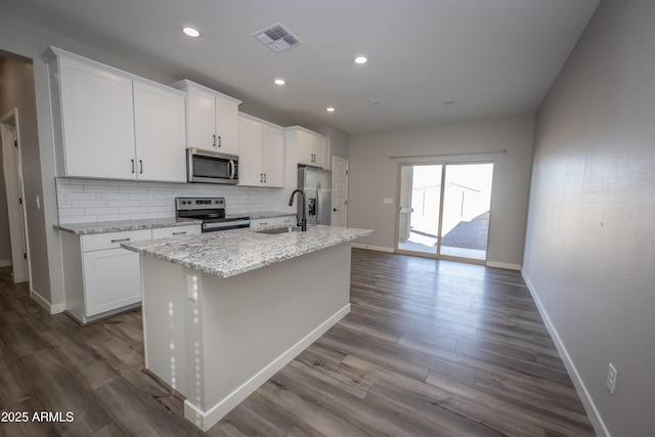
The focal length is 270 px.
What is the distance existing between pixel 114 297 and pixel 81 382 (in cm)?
100

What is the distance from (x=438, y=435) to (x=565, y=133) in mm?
2886

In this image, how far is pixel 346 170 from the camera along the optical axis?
6.32m

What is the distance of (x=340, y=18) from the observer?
2217 millimetres

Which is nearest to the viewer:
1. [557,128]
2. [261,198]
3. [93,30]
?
[93,30]

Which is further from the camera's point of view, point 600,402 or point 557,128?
point 557,128

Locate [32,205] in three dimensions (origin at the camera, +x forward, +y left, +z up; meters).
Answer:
(2.77, 3.02, 0.14)

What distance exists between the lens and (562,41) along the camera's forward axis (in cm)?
245

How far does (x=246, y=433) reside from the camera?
4.66 feet

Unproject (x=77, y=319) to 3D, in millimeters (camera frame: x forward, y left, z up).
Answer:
(2529, 2338, -947)

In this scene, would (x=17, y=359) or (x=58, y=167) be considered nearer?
(x=17, y=359)

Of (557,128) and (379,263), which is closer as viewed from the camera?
(557,128)

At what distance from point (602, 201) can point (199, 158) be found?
376 centimetres

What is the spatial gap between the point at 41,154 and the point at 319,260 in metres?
2.74

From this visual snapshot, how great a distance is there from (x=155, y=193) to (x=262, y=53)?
6.78ft

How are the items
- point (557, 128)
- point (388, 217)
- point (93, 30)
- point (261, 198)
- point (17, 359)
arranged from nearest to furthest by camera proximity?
point (17, 359) → point (93, 30) → point (557, 128) → point (261, 198) → point (388, 217)

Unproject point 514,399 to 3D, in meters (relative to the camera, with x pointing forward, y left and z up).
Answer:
(1.71, -1.18, -1.14)

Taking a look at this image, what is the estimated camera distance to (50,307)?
265cm

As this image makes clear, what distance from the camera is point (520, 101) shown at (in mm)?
4020

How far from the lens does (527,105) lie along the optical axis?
13.8 ft

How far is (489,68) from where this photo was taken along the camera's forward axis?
2.99m

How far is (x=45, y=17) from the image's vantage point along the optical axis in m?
2.29

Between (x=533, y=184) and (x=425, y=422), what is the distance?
406 cm
